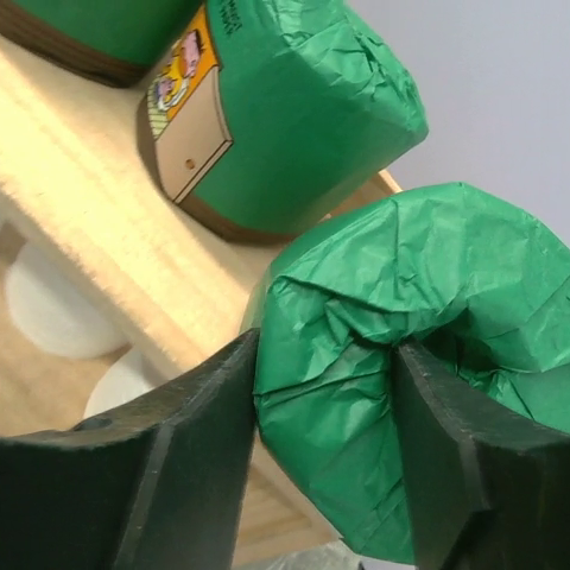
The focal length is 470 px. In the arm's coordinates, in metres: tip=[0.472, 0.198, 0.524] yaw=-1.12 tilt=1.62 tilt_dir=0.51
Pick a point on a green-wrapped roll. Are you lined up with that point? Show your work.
Green-wrapped roll: pixel (445, 266)
Going straight down, the gripper lands at: (326, 340)
Offset right in the image ≈ 0.008 m
Offset up in the image ≈ 0.008 m
Image right, in the arm's axes = (cos(yaw), sin(yaw)) = (cos(-1.12), sin(-1.12)) = (0.436, -0.900)
Image up, in the arm's axes = (-sin(yaw), cos(yaw)) = (0.900, 0.436)
Move = offset right × image right + offset up × image up = 0.008 × (0.436, -0.900) + 0.008 × (0.900, 0.436) = (0.011, -0.004) m
Goal = tip + move = (0.472, 0.198) + (0.011, -0.004) = (0.483, 0.194) m
Distance to move = √(0.011² + (-0.004)²) = 0.012 m
Lined up (within 0.02 m)? 0.012 < 0.02, so yes
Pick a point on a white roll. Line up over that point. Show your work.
White roll: pixel (50, 311)
Going straight down, the gripper lands at: (326, 340)
Offset right in the image ≈ -0.059 m
Offset up in the image ≈ 0.128 m
Image right, in the arm's axes = (cos(yaw), sin(yaw)) = (cos(-1.12), sin(-1.12)) = (0.436, -0.900)
Image up, in the arm's axes = (-sin(yaw), cos(yaw)) = (0.900, 0.436)
Move = offset right × image right + offset up × image up = -0.059 × (0.436, -0.900) + 0.128 × (0.900, 0.436) = (0.089, 0.109) m
Goal = tip + move = (0.472, 0.198) + (0.089, 0.109) = (0.561, 0.307) m
Distance to move = √(0.089² + 0.109²) = 0.141 m
Lined up to begin with (within 0.02 m)? 0.141 ≥ 0.02, so no
